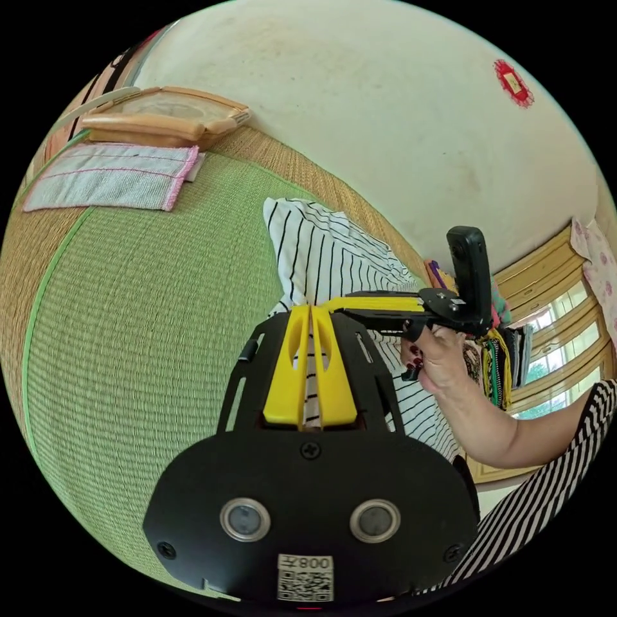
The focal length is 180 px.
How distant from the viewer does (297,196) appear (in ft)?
1.56

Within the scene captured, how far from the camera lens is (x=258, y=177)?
402 millimetres

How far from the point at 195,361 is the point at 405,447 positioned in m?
0.22

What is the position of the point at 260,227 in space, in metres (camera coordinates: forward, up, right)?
(0.339, 0.177, -0.101)

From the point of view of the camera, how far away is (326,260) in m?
0.43

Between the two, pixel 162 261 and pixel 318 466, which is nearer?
pixel 318 466

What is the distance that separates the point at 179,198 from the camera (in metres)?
0.24

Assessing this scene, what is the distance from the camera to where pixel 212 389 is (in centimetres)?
19.0

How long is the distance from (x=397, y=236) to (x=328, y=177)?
60.7cm

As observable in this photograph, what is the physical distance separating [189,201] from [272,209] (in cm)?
17.5

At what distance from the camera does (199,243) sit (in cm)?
24.3

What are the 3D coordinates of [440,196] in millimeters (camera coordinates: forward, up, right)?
(833, 748, 838)

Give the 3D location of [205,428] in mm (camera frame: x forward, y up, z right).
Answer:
(165, -134, -122)

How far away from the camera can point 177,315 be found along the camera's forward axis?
0.634 feet

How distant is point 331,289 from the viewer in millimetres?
400

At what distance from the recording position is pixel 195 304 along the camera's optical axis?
0.21m

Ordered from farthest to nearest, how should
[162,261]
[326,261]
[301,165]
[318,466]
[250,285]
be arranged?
[301,165], [326,261], [250,285], [162,261], [318,466]

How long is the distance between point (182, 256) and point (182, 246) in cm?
1.9

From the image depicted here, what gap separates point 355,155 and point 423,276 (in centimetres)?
88.1

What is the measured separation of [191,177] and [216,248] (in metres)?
0.20

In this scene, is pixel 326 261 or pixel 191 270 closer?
pixel 191 270

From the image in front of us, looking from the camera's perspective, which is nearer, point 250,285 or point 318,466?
point 318,466

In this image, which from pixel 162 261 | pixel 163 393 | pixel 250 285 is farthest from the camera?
pixel 250 285
